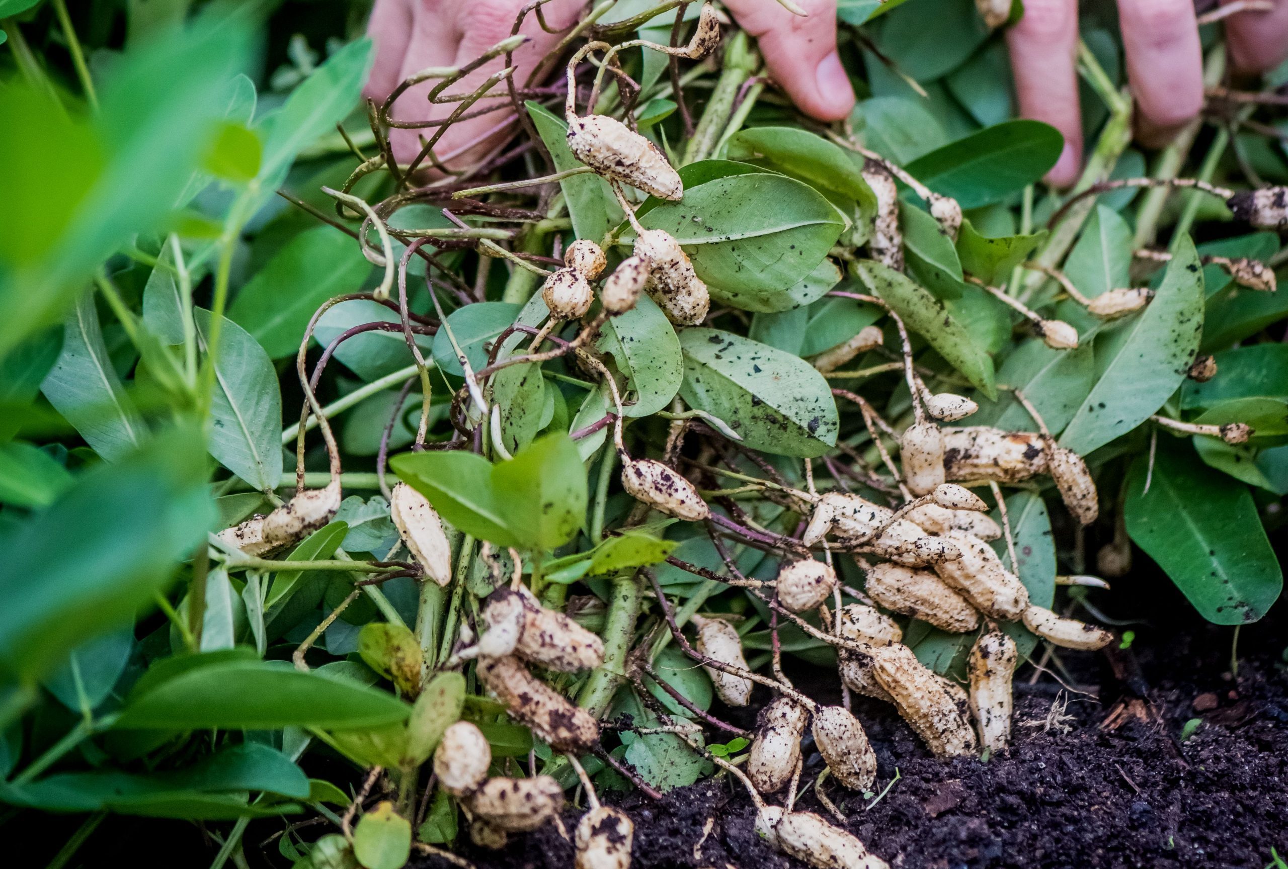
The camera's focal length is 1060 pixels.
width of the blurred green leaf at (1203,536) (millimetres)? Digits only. 34
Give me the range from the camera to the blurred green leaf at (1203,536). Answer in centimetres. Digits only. 32.0
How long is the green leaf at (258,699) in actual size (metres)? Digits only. 0.056
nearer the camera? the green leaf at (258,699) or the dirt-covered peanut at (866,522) green leaf
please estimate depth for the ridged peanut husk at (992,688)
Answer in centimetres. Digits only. 29.4
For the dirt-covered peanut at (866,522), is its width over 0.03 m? nope
